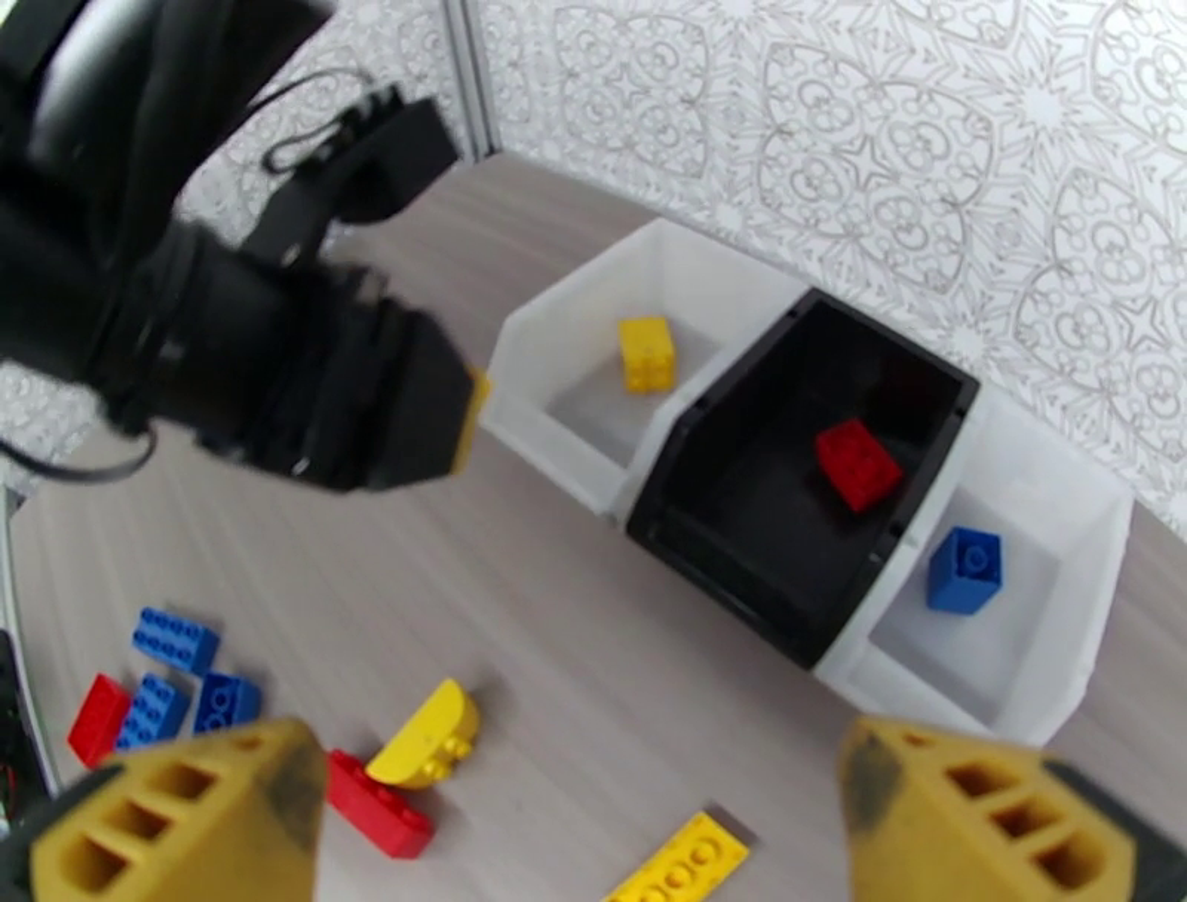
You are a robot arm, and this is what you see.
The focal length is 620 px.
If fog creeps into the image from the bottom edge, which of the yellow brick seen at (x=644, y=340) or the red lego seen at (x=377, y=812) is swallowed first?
the red lego

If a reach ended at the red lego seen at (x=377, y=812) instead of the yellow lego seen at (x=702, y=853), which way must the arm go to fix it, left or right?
right

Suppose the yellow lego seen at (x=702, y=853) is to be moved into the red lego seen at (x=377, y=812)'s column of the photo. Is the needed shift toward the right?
no

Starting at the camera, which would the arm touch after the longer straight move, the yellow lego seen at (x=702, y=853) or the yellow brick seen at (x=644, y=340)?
the yellow brick

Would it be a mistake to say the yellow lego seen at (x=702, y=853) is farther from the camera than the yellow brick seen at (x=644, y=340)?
yes

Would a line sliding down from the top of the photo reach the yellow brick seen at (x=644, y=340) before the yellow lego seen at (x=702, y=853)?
yes

